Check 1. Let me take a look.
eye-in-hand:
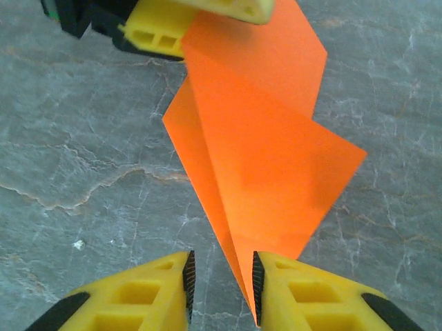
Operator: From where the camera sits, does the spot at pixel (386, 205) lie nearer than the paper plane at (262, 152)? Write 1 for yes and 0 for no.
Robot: 0
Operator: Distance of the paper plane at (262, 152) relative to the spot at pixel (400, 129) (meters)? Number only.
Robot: 0.112
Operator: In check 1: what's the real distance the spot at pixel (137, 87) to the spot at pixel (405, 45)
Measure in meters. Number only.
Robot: 0.207
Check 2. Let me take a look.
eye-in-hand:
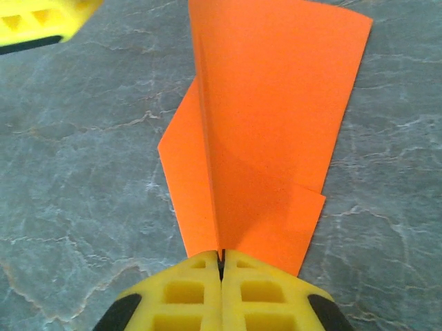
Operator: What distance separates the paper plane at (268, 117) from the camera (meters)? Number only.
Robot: 0.137
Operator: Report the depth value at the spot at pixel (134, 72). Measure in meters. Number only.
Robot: 0.206
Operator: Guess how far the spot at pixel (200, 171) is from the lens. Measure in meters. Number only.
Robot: 0.142
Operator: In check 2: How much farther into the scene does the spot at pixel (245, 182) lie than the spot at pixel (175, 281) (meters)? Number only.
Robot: 0.057
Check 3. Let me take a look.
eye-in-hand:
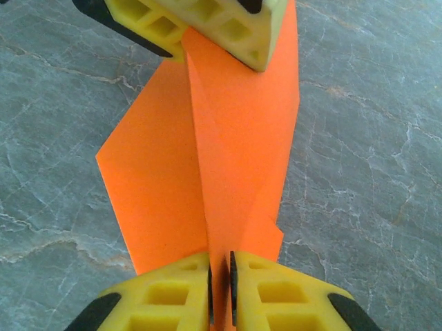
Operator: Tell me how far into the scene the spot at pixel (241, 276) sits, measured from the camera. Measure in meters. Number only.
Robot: 0.072
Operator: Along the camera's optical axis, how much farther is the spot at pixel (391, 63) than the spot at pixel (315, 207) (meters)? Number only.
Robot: 0.093
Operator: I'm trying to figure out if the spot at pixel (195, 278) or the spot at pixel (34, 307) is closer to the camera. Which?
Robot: spot at pixel (195, 278)
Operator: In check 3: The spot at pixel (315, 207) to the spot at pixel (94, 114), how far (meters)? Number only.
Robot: 0.130
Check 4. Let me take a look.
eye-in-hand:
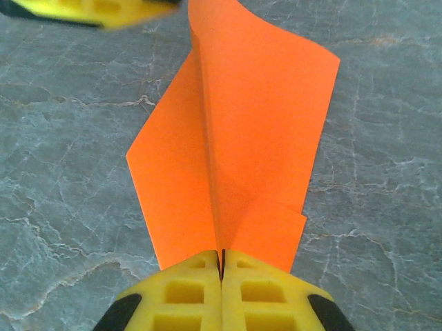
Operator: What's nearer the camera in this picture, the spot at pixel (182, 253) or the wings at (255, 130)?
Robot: spot at pixel (182, 253)
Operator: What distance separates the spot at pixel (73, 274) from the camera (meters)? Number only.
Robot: 0.120
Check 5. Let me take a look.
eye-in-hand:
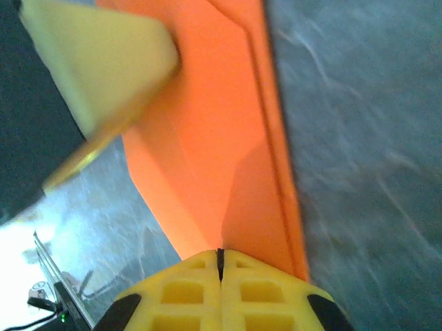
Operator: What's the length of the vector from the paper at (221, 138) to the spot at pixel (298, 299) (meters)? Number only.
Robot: 0.047
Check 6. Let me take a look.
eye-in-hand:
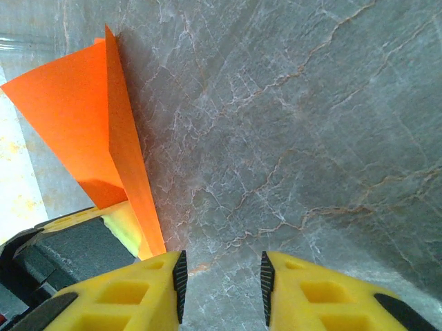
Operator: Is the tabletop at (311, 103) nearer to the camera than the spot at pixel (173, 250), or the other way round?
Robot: tabletop at (311, 103)
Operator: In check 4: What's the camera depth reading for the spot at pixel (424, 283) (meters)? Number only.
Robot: 0.102
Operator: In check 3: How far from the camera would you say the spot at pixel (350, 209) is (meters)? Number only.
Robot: 0.154
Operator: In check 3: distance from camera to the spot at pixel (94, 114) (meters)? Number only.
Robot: 0.144
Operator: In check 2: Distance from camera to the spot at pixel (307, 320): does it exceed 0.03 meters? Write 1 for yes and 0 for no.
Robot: 1
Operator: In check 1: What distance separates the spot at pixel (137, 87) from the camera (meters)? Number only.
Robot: 0.198
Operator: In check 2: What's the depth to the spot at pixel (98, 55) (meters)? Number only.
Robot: 0.241
